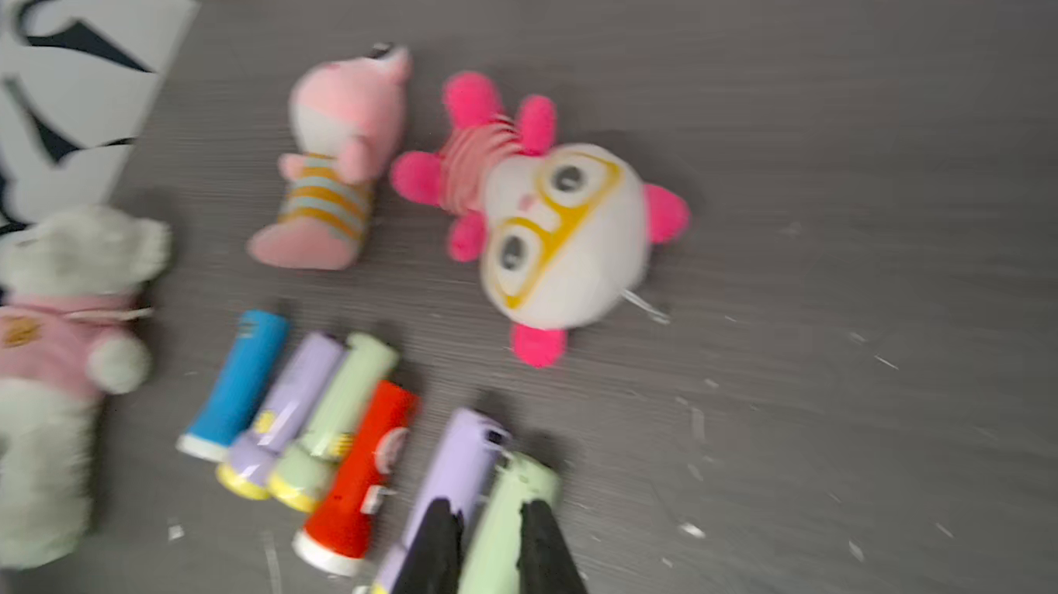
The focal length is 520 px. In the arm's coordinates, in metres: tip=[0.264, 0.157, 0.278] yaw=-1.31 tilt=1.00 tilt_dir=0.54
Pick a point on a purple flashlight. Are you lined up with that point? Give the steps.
Purple flashlight: pixel (290, 401)
Going straight down, the gripper lands at: (679, 518)
Error right in the image ≈ -0.264 m
Error up in the image ≈ 0.072 m
Image right, in the arm's axes = (cos(yaw), sin(yaw)) = (cos(-1.31), sin(-1.31)) = (0.258, -0.966)
Image up, in the arm's axes = (-sin(yaw), cos(yaw)) = (0.966, 0.258)
Move = error right * image right + error up * image up = -0.264 * (0.258, -0.966) + 0.072 * (0.966, 0.258) = (0.001, 0.274) m
New position = tip + move = (0.264, 0.157) + (0.001, 0.274) = (0.265, 0.431) m
Distance to move = sqrt(0.001^2 + 0.274^2) = 0.274 m
Lined up (within 0.02 m)? 0.274 >= 0.02, so no
